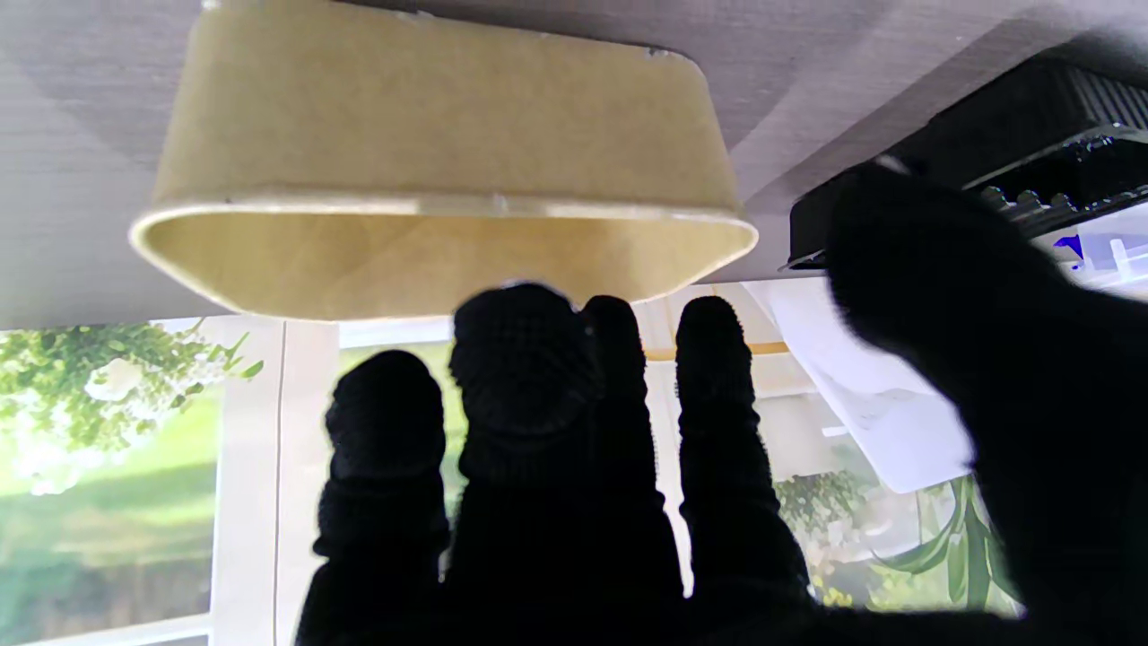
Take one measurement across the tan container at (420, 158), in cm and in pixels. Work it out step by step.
Physical size ≈ 14.3 cm
Edges: (167, 139), (747, 223)
Size in the image = √((747 - 167)² + (223 - 139)²) = 586 px
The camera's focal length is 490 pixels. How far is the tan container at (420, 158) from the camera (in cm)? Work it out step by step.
Distance = focal length · physical size / size in the image = 490 · 14.3 / 586 = 12.0 cm
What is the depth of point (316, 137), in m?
0.106
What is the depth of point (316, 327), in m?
0.393
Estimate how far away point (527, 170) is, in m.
0.120
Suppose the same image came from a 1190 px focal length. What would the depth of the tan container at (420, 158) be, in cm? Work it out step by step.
Distance = focal length · physical size / size in the image = 1190 · 14.3 / 586 = 29.0 cm
